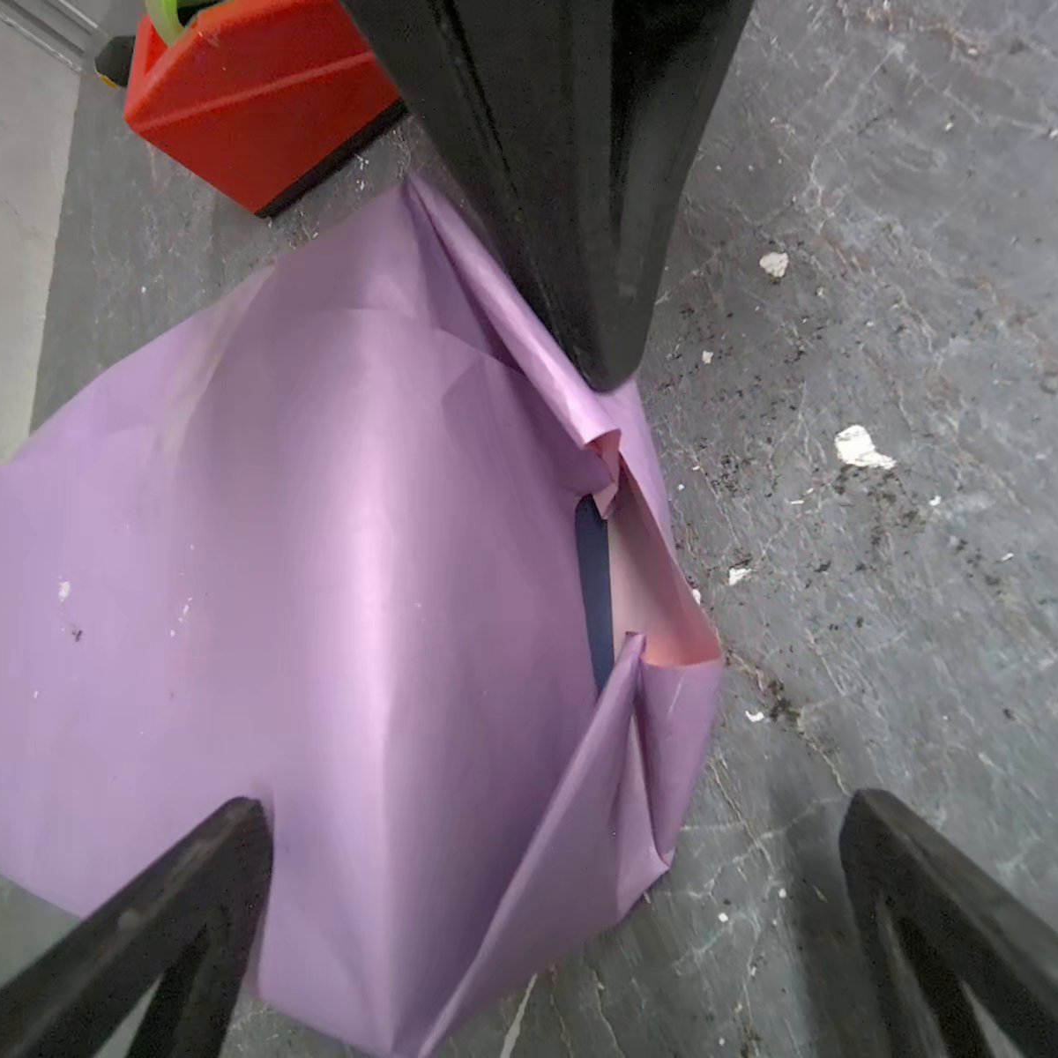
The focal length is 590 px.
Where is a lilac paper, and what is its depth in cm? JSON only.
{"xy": [262, 597], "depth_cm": 10.3}
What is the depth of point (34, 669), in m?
0.158
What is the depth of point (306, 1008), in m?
0.089
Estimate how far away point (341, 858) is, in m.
0.084
